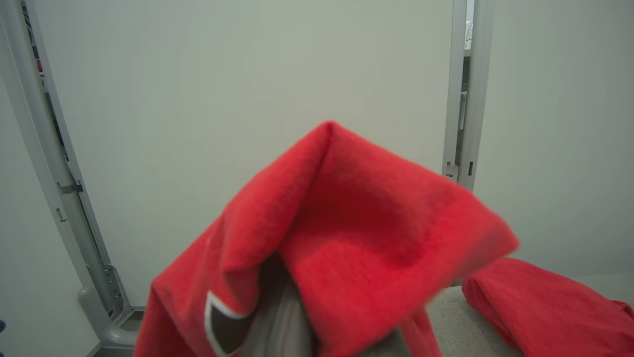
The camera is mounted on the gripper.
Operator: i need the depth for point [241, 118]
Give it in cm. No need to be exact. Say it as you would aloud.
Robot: fifty-seven centimetres
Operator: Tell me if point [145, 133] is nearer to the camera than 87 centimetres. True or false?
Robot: true
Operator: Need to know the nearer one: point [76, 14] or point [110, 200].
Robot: point [76, 14]
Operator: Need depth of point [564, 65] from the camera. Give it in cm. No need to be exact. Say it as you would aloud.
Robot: fifty-one centimetres
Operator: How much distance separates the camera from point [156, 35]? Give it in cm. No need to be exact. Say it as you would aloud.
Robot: fifty-two centimetres
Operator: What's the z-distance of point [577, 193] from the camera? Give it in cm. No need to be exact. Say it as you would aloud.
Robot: fifty-eight centimetres
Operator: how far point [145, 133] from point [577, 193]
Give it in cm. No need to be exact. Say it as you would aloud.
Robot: one hundred nine centimetres
